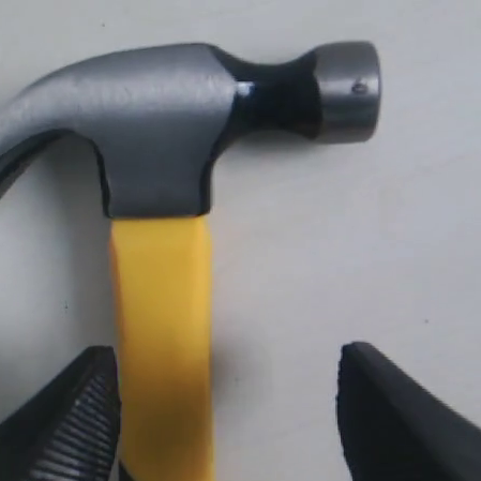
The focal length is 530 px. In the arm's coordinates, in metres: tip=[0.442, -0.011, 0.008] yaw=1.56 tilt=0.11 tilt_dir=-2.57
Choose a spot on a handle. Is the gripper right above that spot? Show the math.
Handle: pixel (161, 311)
Spot straight below the gripper: (227, 314)
Gap right in the picture ≈ -0.015 m
Gap up in the picture ≈ 0.010 m
Picture right, in the arm's axes = (cos(yaw), sin(yaw)) = (cos(1.56), sin(1.56)) = (0.011, 1.000)
Picture up, in the arm's axes = (-sin(yaw), cos(yaw)) = (-1.000, 0.011)
Move = gap right · picture right + gap up · picture up = -0.015 · (0.011, 1.000) + 0.010 · (-1.000, 0.011) = (-0.010, -0.015) m
Target = tip + move = (0.442, -0.011) + (-0.010, -0.015) = (0.432, -0.026) m
Length of the move = √((-0.010)² + (-0.015)²) = 0.018 m
Lined up (within 0.02 m)? 0.018 < 0.02, so yes
